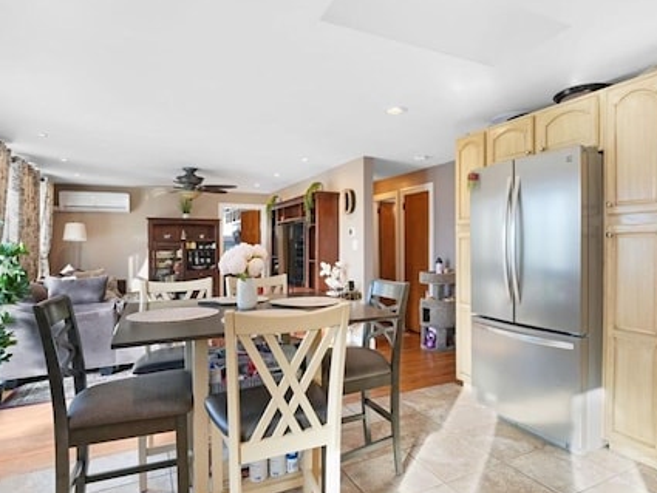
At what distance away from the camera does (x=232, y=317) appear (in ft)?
4.68

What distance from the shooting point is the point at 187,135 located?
4.26 meters

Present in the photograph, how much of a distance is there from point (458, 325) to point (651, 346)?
1576mm

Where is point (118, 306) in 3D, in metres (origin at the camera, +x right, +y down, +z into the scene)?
(-2.07, 0.60, 4.43)

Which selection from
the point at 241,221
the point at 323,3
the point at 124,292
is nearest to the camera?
the point at 323,3

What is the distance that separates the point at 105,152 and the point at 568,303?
4999 mm

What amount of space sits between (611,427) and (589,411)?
0.16m

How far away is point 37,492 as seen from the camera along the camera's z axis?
226 centimetres

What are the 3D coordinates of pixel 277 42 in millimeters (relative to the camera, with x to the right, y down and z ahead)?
(-258, -1081, 2253)

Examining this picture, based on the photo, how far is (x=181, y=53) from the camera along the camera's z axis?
243 centimetres

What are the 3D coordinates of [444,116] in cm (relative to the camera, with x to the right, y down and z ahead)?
(98, -108, 339)

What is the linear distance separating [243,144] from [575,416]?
3.89m

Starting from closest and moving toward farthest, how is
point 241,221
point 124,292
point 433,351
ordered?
point 433,351
point 124,292
point 241,221

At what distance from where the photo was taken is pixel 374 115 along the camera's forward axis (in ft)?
11.3

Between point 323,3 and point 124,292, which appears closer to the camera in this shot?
point 323,3

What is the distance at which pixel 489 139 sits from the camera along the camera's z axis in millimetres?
3193

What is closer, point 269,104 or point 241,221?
point 269,104

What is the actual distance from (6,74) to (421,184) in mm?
4475

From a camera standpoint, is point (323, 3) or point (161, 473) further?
point (161, 473)

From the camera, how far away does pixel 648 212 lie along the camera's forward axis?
7.02 feet

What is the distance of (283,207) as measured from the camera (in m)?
7.23

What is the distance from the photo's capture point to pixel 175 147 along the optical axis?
15.8 feet

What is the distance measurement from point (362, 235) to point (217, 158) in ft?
6.70
